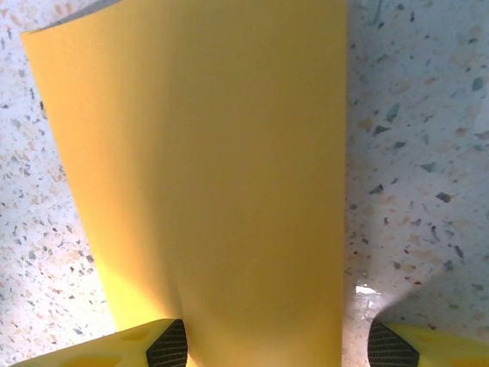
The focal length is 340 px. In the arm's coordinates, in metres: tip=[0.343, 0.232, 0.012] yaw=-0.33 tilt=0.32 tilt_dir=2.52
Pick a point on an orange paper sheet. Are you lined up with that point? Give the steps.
Orange paper sheet: pixel (198, 116)
Spot straight below the gripper: (284, 328)
Error right in the picture ~ -0.022 m
Error up in the picture ~ 0.058 m
Picture right, in the arm's axes = (cos(yaw), sin(yaw)) = (cos(-0.33), sin(-0.33)) = (0.946, -0.324)
Picture up, in the arm's axes = (-sin(yaw), cos(yaw)) = (0.324, 0.946)
Move = error right * picture right + error up * picture up = -0.022 * (0.946, -0.324) + 0.058 * (0.324, 0.946) = (-0.002, 0.062) m
Target = tip + move = (0.343, 0.232) + (-0.002, 0.062) = (0.341, 0.294) m
Length of the move = sqrt((-0.002)**2 + 0.062**2) = 0.062 m
Lined up (within 0.02 m)? 0.062 >= 0.02, so no
